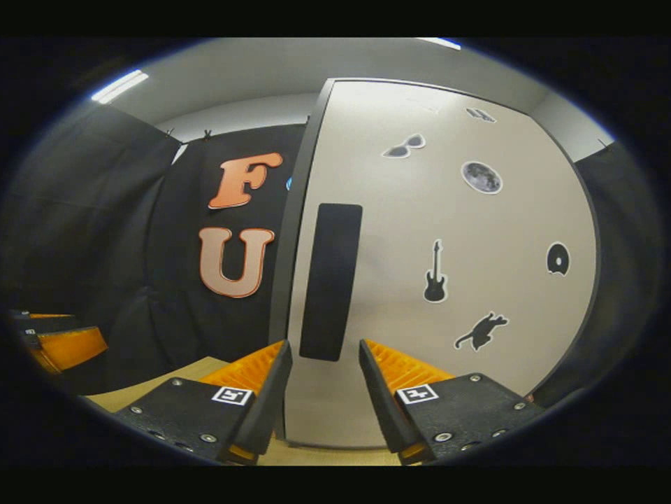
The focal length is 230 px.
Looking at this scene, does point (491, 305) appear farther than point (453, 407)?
Yes

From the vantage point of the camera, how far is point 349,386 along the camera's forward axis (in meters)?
0.150

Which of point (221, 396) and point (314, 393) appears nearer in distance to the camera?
point (221, 396)

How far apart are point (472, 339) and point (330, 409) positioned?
141 mm

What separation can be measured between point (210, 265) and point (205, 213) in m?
0.194

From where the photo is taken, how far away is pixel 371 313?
163 mm

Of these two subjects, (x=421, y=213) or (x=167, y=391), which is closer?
(x=167, y=391)

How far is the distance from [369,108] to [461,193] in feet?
0.467

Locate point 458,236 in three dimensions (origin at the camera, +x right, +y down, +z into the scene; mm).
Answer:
(104, -15, 168)

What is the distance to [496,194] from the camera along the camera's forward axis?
6.57 inches

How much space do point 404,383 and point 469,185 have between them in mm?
191

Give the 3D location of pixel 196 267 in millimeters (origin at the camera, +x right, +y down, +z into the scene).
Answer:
(-435, 54, 601)

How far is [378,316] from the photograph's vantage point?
0.162m

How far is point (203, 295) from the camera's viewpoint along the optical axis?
59.6cm

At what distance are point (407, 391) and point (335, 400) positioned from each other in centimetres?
12.3

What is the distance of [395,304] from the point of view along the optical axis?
0.163 meters

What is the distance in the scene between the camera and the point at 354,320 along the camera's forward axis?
0.162m

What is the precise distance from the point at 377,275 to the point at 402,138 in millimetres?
151

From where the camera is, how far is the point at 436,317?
159 mm

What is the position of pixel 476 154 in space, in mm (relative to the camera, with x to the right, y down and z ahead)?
(147, -114, 175)

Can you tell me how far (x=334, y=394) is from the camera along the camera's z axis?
0.150 meters
